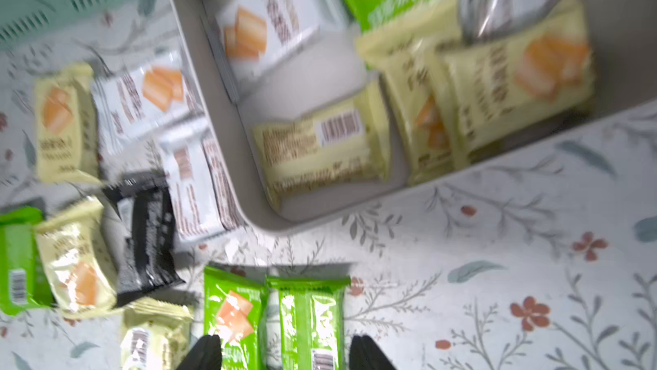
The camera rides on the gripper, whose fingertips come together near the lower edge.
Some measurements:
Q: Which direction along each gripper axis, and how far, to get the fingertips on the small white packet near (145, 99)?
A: Left by 10.0 centimetres, up by 5.6 centimetres and forward by 13.4 centimetres.
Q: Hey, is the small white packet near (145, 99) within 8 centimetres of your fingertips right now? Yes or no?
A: No.
